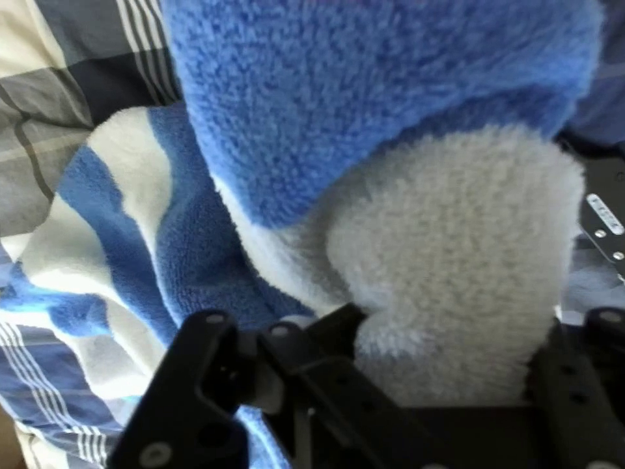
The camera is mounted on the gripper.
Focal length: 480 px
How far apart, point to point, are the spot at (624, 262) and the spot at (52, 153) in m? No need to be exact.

0.51 m

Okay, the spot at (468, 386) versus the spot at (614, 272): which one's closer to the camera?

the spot at (468, 386)

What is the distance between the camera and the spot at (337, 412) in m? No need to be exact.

0.08 m

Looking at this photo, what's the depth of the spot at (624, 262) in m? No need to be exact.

0.40 m

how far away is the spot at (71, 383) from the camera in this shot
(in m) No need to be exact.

0.59 m

